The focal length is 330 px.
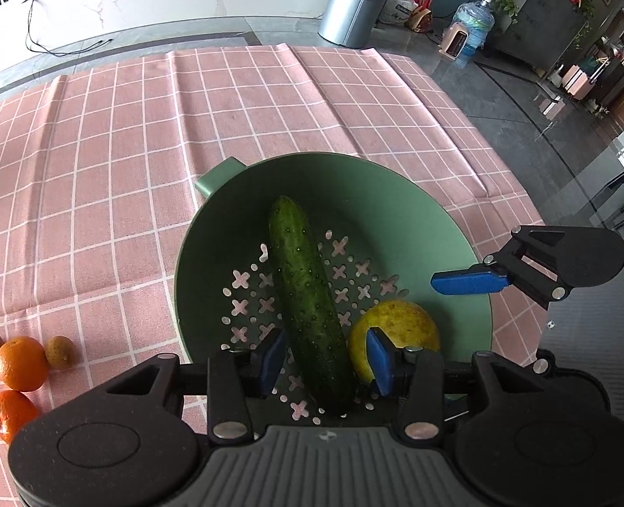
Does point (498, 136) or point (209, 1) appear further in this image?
point (498, 136)

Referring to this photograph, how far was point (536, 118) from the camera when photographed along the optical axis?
167.2 cm

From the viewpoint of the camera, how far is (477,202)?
0.352 m

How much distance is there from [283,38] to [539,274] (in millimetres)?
1472

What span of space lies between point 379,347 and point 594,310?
0.097m

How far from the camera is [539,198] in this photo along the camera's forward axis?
1.189m

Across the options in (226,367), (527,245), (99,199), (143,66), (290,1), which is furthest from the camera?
(290,1)

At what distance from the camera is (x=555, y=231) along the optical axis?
0.470 ft

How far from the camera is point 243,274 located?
240 millimetres

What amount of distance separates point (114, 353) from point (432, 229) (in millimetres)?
248

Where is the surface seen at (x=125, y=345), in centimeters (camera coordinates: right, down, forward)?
(-13.2, 6.4, 19.6)

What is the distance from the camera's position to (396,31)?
1.626 meters

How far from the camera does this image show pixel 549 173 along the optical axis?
1345 mm

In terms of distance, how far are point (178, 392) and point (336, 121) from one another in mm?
340

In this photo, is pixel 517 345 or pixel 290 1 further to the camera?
pixel 290 1

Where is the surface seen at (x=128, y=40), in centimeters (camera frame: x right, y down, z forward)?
(-79.7, -90.9, 100.4)

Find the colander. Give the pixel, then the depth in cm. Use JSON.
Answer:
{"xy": [417, 224], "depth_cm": 23.5}

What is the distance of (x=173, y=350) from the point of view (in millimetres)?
204
